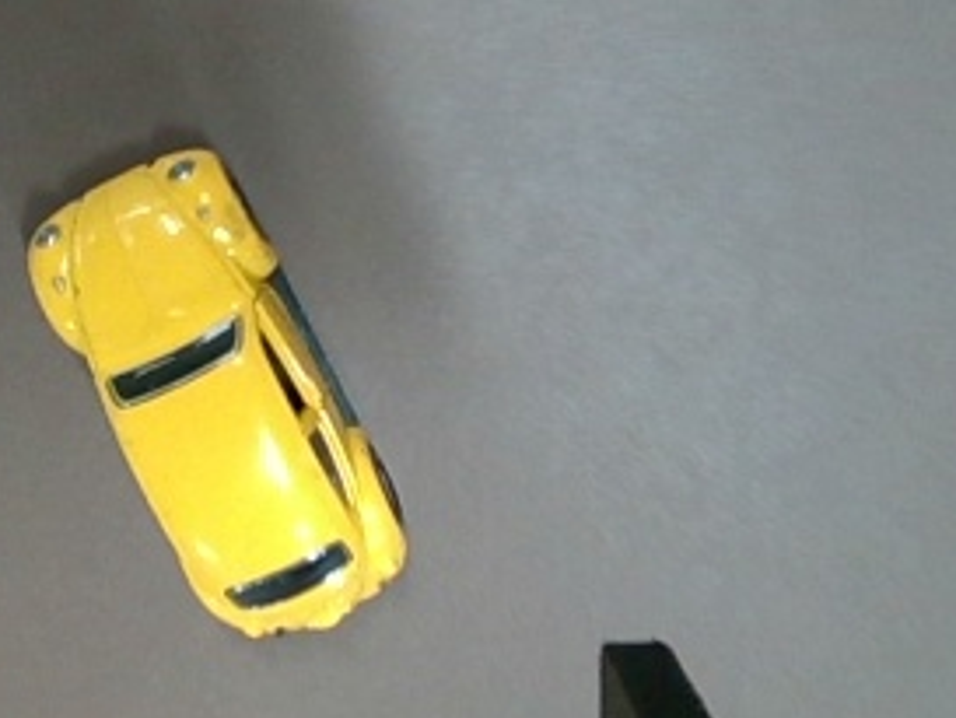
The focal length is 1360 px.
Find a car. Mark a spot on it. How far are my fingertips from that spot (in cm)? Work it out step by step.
Where the fingertips would meet: at (206, 663), depth ≈ 16.4 cm
Car: at (218, 394), depth ≈ 26.0 cm
Ahead = object depth − fingertip depth = 26.0 − 16.4 = 9.6 cm
Right of the fingertips ≈ -0.4 cm
Down from the fingertips ≈ -1.7 cm
Straight-line distance = √(ahead² + right² + down²) = √(9.6² + (-0.4)² + (-1.7)²) = 9.8 cm
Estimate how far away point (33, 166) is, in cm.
29.4
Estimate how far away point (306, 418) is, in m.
0.268
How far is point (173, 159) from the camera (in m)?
0.275
